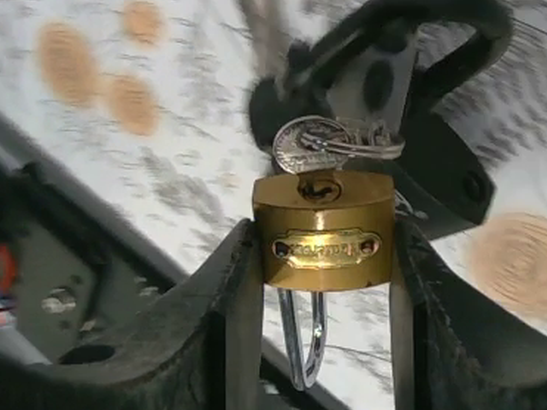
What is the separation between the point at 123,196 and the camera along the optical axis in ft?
1.032

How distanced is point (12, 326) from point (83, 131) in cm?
16.9

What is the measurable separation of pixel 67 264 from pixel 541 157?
0.251 m

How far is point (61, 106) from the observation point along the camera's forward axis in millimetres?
311

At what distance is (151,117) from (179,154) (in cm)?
2.0

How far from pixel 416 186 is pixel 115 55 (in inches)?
6.42

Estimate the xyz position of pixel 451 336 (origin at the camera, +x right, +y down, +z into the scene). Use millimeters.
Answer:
(22, 16, 79)

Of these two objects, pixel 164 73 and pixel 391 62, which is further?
pixel 164 73

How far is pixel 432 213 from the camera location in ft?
0.580

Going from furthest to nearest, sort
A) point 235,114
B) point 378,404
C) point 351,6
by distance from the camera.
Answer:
point 378,404, point 235,114, point 351,6

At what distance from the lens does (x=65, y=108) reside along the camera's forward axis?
1.018 ft

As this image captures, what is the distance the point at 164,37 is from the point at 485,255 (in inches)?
5.93

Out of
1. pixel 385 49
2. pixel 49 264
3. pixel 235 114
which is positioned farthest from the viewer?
pixel 49 264

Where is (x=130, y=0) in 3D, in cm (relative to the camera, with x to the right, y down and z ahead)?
(-5.8, -8.3, 26.0)

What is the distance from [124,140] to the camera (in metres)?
0.297

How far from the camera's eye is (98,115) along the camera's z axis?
30.0cm

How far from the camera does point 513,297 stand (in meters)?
0.220

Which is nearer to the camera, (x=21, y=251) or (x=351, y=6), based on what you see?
(x=351, y=6)

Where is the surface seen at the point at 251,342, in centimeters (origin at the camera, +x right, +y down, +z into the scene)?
(-0.3, 2.0, 9.8)

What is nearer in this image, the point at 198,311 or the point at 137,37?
the point at 198,311

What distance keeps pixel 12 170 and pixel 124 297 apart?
0.301 ft

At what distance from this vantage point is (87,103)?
0.984 ft

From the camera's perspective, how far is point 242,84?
24.6 cm
